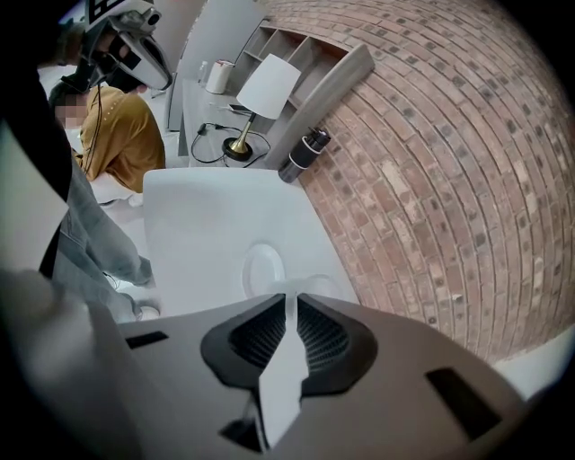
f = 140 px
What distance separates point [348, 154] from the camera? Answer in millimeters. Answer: 456 mm
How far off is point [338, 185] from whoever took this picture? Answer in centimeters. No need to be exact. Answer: 52 cm
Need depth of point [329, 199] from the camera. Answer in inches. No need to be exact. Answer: 22 in
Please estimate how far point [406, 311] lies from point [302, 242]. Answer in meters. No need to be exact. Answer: 0.52 m
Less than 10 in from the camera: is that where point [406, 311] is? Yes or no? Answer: No
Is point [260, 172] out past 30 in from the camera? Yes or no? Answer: No
